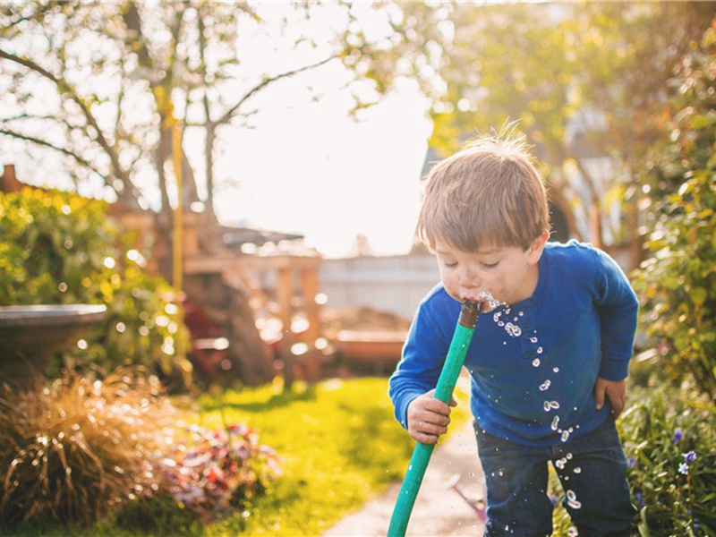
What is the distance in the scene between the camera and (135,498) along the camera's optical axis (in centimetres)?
249

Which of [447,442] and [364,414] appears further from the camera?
[364,414]

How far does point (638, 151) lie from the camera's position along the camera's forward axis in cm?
637

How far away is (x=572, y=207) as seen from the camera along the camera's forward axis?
27.9 ft

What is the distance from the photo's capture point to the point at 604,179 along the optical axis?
29.2 ft

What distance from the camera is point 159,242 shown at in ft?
20.8

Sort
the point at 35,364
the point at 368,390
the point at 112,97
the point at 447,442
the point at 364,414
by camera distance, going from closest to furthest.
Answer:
the point at 35,364 → the point at 447,442 → the point at 364,414 → the point at 368,390 → the point at 112,97

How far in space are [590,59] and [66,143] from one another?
18.5 ft

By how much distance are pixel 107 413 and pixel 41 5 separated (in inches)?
103

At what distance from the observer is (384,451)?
370 centimetres

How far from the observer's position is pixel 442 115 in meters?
6.57

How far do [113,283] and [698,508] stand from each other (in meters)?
3.56

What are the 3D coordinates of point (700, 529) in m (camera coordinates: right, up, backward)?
(0.97, -0.74, -1.96)

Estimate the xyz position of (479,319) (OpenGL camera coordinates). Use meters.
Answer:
(0.33, -0.14, -1.89)

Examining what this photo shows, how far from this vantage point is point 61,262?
421 centimetres

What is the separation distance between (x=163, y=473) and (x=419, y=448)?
54.9 inches

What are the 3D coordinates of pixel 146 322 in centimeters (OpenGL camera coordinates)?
(-135, -35, -443)

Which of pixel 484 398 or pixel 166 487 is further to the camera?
pixel 166 487

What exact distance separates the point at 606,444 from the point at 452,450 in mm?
1851

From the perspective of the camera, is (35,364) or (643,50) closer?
(35,364)

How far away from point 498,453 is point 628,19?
667 centimetres

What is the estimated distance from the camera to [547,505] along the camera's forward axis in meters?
2.00

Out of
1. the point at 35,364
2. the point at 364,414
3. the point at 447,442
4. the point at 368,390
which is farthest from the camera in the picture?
the point at 368,390
